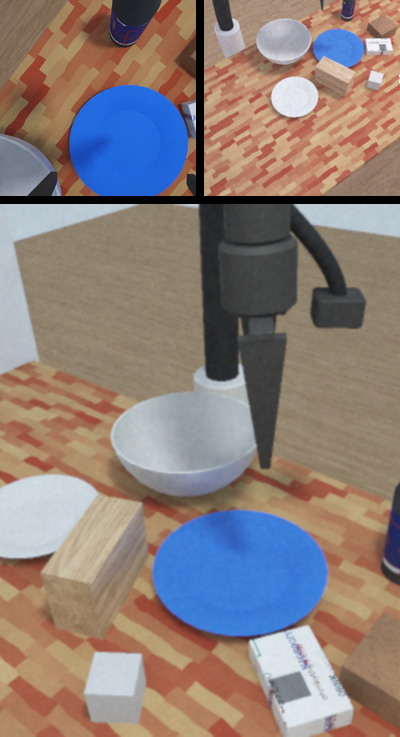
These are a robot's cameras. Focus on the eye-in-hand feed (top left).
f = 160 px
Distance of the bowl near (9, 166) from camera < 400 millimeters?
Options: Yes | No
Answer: Yes
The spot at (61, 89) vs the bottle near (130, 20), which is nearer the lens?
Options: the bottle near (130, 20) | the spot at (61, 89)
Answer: the bottle near (130, 20)
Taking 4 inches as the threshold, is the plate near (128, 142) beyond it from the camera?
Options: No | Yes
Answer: Yes
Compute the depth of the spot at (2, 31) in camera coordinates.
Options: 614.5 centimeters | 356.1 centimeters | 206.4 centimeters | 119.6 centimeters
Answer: 119.6 centimeters
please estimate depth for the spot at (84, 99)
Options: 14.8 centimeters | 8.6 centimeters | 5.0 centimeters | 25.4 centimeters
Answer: 25.4 centimeters
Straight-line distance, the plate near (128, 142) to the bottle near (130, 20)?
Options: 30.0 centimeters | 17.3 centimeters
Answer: 17.3 centimeters
